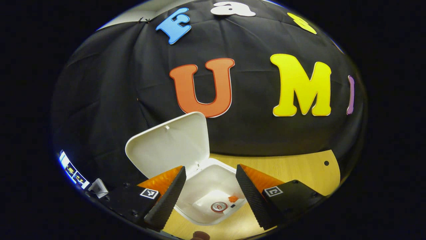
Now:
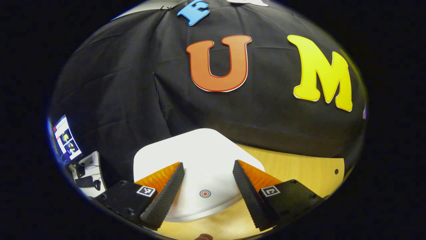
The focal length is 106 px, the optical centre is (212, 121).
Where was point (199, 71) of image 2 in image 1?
[185, 98]
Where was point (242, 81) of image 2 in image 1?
[227, 107]
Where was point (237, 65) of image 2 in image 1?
[222, 92]
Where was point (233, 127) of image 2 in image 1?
[224, 145]
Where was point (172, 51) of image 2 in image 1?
[154, 75]
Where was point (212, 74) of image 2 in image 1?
[198, 101]
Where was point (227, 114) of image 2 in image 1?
[217, 135]
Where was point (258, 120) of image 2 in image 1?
[245, 136]
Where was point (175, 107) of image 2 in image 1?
hidden
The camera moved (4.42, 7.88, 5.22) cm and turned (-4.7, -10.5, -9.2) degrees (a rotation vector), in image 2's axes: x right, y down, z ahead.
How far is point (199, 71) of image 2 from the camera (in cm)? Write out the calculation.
In image 1: (185, 98)
Lens distortion: too large to triangulate
Depth by eye ≈ 41.6 cm
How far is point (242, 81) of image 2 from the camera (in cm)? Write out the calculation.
In image 1: (227, 107)
Lens distortion: too large to triangulate
Depth by eye ≈ 34.8 cm
